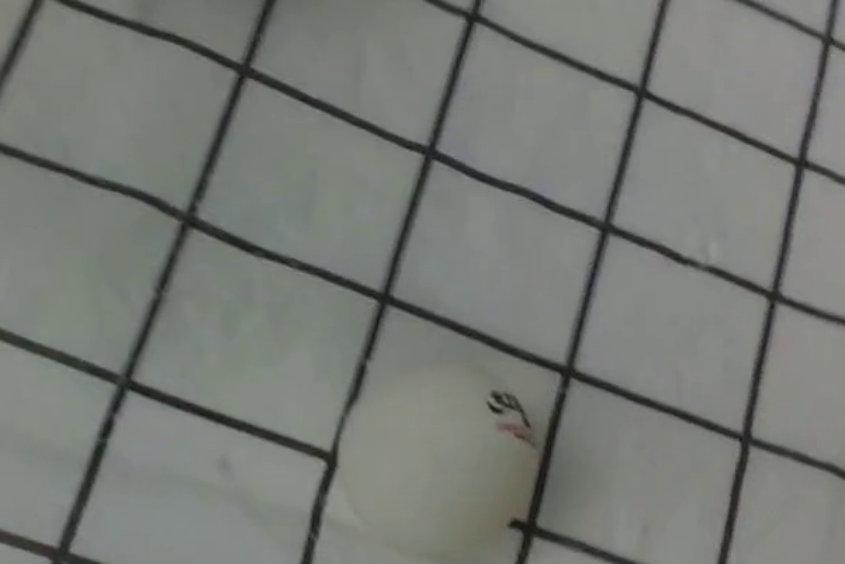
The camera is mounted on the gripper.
Q1. Set the gripper width for the ball: how wide is it?
(A) 16 millimeters (B) 41 millimeters (C) 26 millimeters
A1. (B) 41 millimeters

Q2. What distance is the ball from the camera at?
(A) 388 millimeters (B) 252 millimeters (C) 920 millimeters (D) 598 millimeters
A2. (B) 252 millimeters

